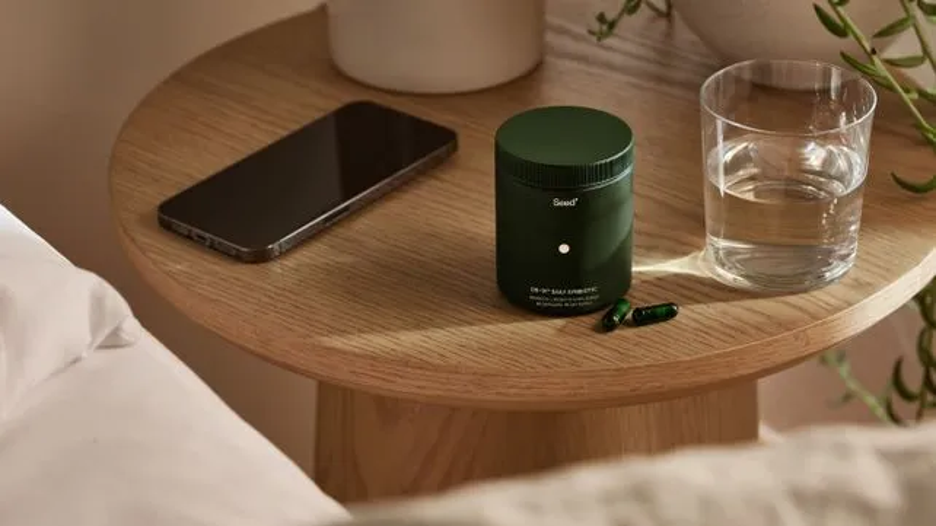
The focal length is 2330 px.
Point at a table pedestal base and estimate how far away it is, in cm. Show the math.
Pixel: (499, 439)
Opposite edges: (315, 452), (757, 417)
Size in the image = sqrt((757 - 315)^2 + (452 - 417)^2) = 443 px
True size ≈ 23.3 cm
Depth = focal length * true size / size in the image = 2330 * 23.3 / 443 = 122.5 cm
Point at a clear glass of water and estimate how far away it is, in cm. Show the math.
Pixel: (783, 171)
Opposite edges: (774, 290), (792, 60)
Size in the image = sqrt((792 - 774)^2 + (290 - 60)^2) = 231 px
True size ≈ 10.7 cm
Depth = focal length * true size / size in the image = 2330 * 10.7 / 231 = 107.9 cm
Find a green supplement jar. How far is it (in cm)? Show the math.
Pixel: (564, 209)
Opposite edges: (563, 315), (564, 107)
Size in the image = sqrt((564 - 563)^2 + (315 - 107)^2) = 208 px
True size ≈ 9.2 cm
Depth = focal length * true size / size in the image = 2330 * 9.2 / 208 = 103.1 cm
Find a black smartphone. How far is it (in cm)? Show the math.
Pixel: (306, 179)
Opposite edges: (175, 232), (443, 127)
Size in the image = sqrt((443 - 175)^2 + (232 - 127)^2) = 288 px
True size ≈ 14.1 cm
Depth = focal length * true size / size in the image = 2330 * 14.1 / 288 = 114.1 cm
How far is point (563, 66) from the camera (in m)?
1.28
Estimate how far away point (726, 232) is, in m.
1.07
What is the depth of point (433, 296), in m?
1.06
